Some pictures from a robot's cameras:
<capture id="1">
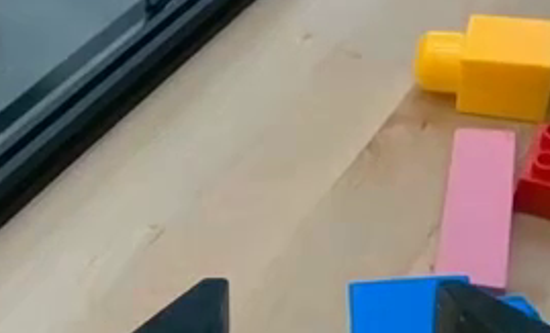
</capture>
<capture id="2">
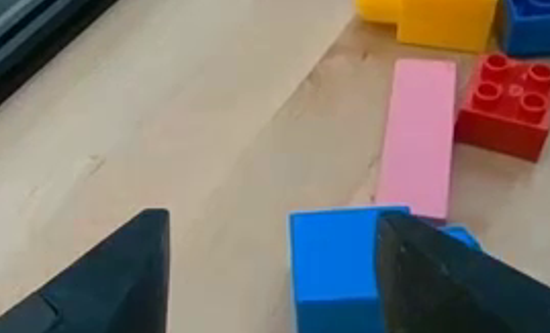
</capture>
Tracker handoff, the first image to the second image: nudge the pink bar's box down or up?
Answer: Up
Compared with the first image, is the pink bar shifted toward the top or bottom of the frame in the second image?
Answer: Top
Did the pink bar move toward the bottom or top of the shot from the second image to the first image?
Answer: Bottom
